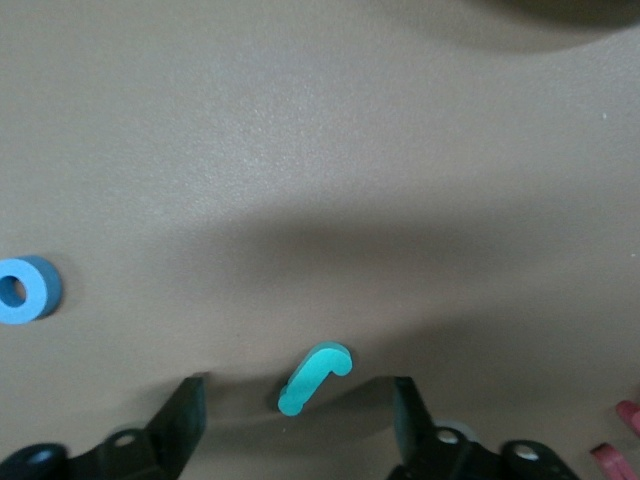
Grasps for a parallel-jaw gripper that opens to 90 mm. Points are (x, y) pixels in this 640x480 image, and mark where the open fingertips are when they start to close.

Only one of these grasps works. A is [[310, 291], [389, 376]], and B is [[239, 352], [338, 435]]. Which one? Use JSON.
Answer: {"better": "B", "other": "slips"}

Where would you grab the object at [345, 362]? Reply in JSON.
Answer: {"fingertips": [[279, 337], [341, 406]]}

